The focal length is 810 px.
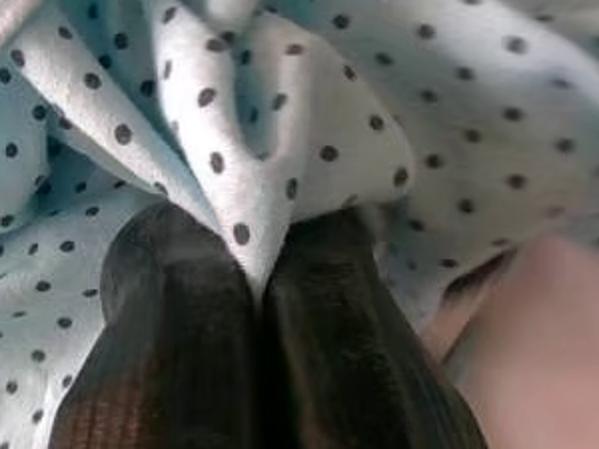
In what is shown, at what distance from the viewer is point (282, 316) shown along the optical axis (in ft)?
0.224

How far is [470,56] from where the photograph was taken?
9.8cm

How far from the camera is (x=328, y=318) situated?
6.8 centimetres

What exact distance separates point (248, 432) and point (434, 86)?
0.054m

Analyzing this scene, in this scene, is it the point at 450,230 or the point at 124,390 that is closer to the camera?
the point at 124,390

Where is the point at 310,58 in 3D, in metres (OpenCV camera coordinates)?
(0.001, -0.016, 0.078)

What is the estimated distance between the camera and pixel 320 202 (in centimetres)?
7.7

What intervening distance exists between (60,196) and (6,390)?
0.092 ft

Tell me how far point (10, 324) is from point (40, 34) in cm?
4.4

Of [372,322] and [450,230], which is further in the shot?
[450,230]

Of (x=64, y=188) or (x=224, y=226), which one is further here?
(x=64, y=188)

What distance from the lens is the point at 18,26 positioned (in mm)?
77

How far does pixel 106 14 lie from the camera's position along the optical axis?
8.3cm

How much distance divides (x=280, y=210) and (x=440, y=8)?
0.134 ft

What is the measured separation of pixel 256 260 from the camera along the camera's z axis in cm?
7.2

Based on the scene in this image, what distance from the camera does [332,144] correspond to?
0.257 ft

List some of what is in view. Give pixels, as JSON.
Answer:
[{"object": "light blue dotted garment", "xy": [144, 80]}]

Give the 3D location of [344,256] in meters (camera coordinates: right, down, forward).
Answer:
(0.004, 0.003, 0.072)
